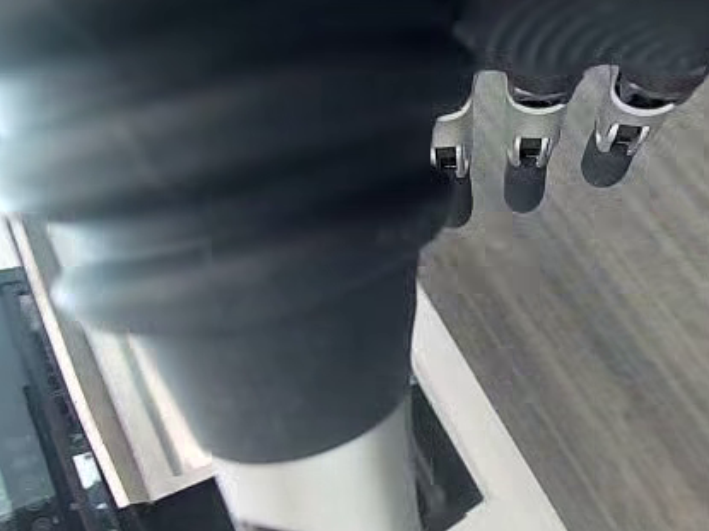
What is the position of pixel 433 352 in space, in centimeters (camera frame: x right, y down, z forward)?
(14.8, 16.4, 95.5)

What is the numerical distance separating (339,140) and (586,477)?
0.879 m

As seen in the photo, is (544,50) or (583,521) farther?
(583,521)

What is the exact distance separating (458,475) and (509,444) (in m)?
0.139

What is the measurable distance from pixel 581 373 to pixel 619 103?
68.8 cm

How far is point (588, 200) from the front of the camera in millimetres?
657

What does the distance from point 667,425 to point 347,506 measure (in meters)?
0.732

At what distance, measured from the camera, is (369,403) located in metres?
0.069

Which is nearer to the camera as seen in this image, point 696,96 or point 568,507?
point 696,96

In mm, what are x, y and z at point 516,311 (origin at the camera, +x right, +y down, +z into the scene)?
(262, 75, 808)

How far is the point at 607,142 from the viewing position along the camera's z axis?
0.511 feet

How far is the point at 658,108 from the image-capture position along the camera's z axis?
13.2 cm

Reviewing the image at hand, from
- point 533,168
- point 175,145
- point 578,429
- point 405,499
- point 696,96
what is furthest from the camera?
point 578,429

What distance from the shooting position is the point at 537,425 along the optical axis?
32.84 inches

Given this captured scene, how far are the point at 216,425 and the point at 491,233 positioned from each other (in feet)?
2.566

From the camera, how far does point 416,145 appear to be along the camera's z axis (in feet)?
0.202

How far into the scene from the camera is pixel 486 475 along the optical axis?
2.778 feet

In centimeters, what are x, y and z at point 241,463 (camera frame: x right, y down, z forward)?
(-1.4, 2.5, 6.7)

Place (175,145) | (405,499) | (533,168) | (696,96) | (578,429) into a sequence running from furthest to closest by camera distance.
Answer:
(578,429) → (696,96) → (533,168) → (405,499) → (175,145)

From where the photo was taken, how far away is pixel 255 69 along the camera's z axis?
0.164 ft

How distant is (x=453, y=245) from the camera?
34.90 inches

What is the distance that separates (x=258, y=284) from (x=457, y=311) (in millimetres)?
892

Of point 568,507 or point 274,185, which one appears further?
point 568,507
